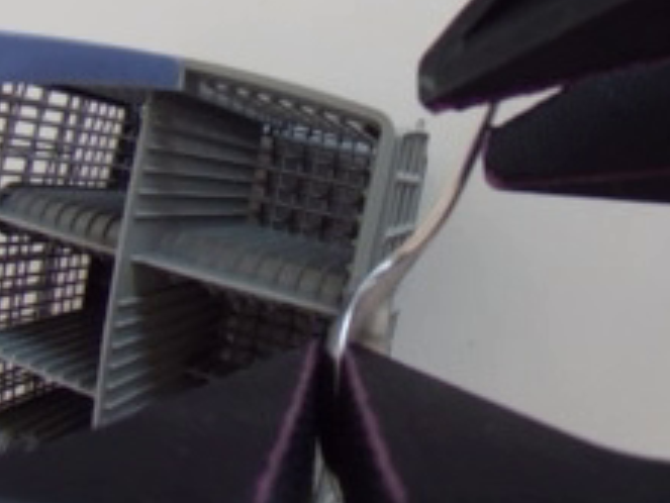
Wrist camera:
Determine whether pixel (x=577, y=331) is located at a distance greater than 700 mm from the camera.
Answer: no
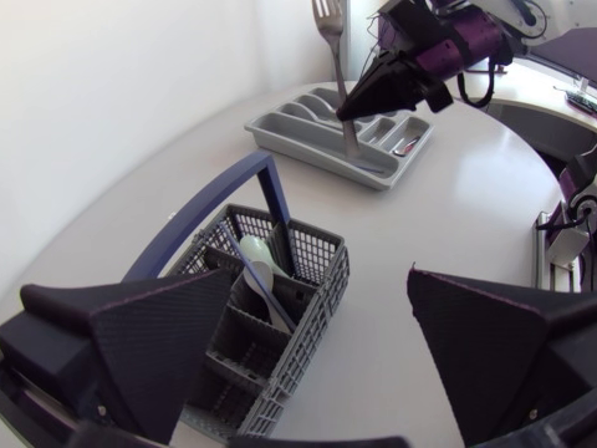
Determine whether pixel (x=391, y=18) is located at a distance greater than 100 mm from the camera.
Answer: yes
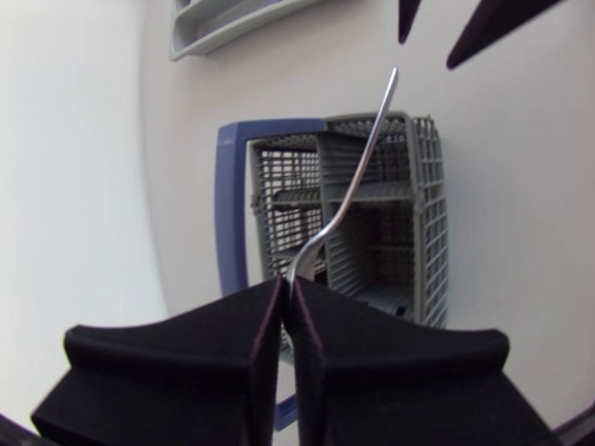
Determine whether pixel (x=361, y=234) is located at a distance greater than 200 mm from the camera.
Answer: yes
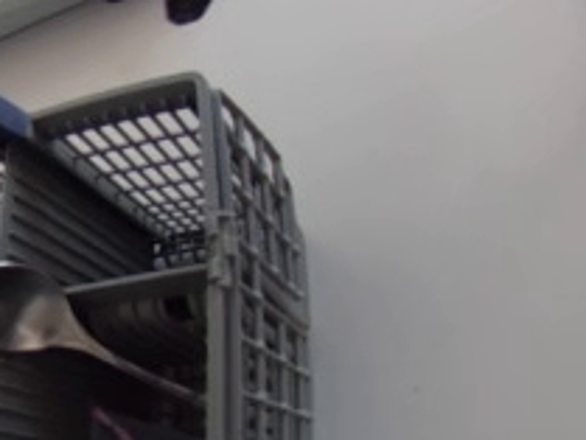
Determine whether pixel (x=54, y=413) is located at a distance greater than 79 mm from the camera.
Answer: yes
